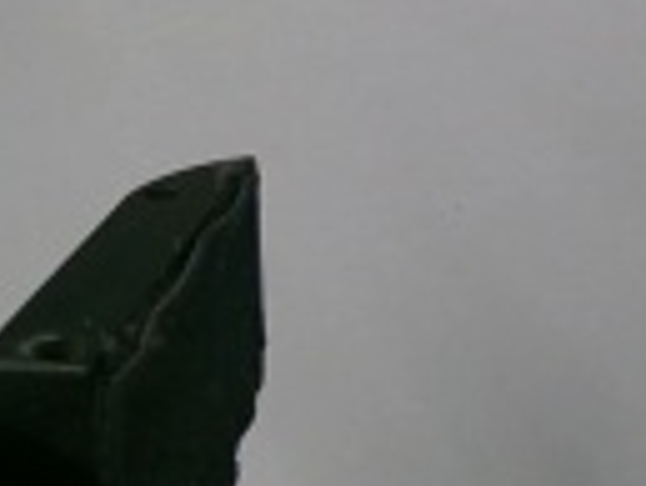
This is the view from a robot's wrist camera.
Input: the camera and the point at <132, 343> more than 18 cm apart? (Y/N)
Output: N
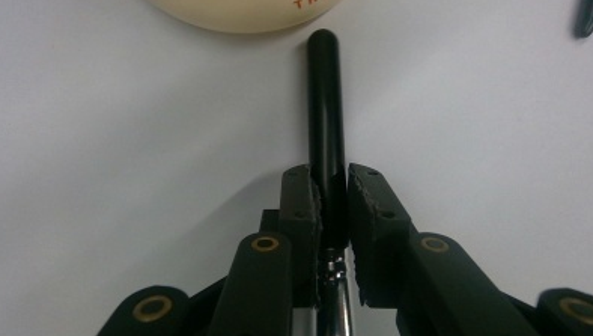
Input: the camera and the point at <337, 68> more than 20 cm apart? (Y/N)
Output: N
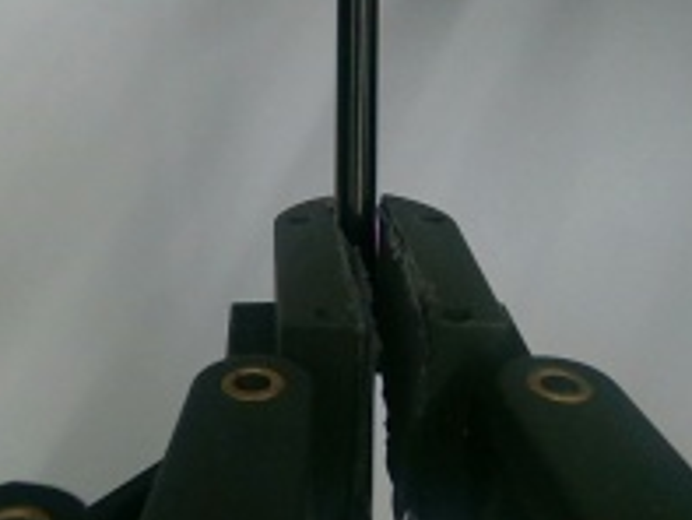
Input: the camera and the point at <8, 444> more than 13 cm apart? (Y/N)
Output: Y
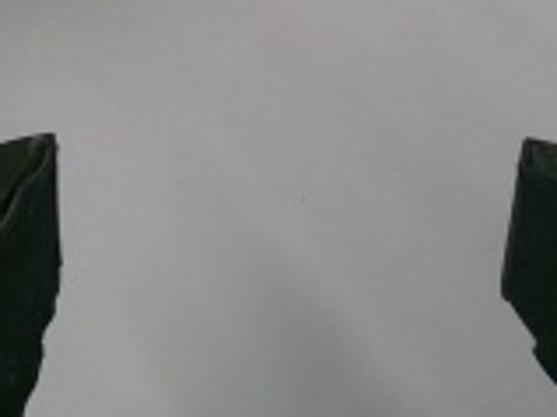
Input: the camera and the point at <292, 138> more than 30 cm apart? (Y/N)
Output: N
